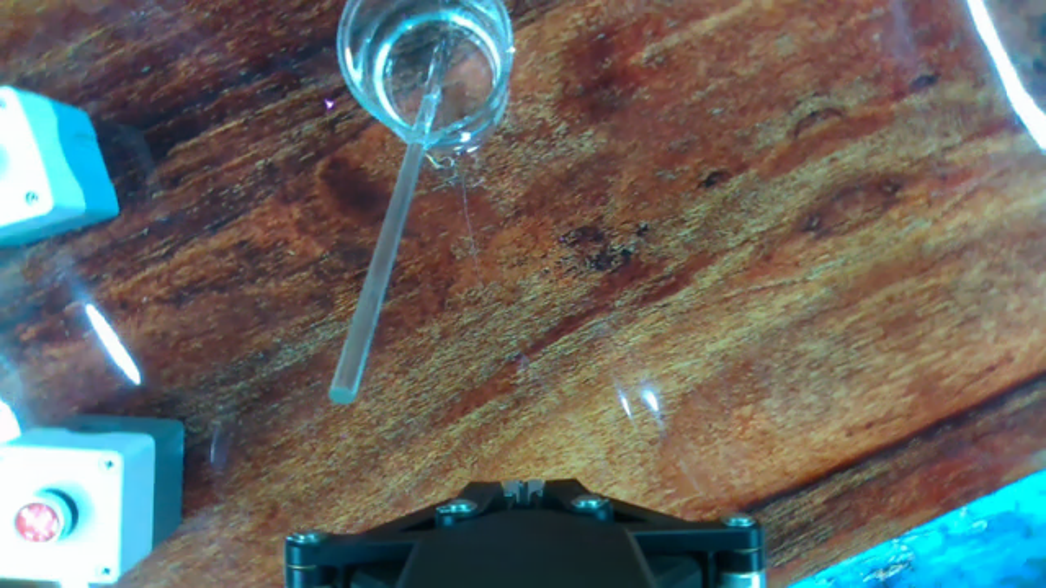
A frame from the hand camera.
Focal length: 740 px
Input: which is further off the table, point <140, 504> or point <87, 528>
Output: Point <87, 528>.
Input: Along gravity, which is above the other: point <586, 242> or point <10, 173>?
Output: Point <10, 173>.
